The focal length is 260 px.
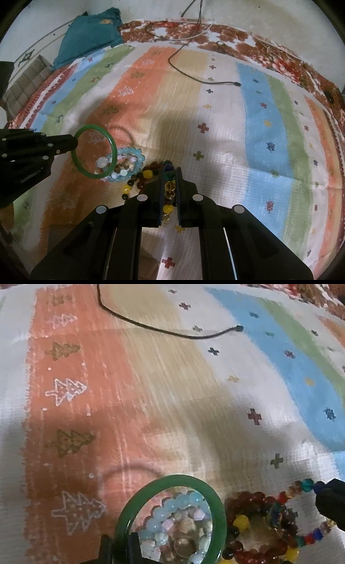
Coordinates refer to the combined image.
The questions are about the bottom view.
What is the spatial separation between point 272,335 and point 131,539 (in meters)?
0.417

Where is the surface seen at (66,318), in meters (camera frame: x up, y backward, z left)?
(0.156, -0.319, 0.137)

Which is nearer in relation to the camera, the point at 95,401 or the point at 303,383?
the point at 95,401

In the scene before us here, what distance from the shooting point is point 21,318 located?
310 millimetres

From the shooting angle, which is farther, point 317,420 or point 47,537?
point 317,420

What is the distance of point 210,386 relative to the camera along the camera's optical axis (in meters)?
0.287

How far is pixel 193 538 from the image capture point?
7.19 inches

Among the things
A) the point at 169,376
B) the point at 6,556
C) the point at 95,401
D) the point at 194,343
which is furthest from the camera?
the point at 194,343

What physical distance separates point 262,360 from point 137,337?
175mm

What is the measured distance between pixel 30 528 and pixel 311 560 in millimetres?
248

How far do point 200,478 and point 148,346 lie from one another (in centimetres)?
17.9

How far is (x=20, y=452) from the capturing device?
0.189 m

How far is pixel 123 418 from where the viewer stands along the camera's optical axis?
0.773 ft

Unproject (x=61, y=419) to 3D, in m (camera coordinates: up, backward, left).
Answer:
(0.006, -0.221, 0.101)

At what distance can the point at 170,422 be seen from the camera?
0.243 m

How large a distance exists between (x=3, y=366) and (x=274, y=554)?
34.3 cm

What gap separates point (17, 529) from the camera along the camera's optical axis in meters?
0.151

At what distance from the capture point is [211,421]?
0.253 metres

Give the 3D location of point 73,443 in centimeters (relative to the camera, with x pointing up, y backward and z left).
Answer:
(-1.5, -20.7, 8.4)

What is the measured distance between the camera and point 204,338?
34.6 cm

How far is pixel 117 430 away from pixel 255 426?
0.461 ft

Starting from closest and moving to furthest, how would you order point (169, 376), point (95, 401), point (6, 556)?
point (6, 556), point (95, 401), point (169, 376)
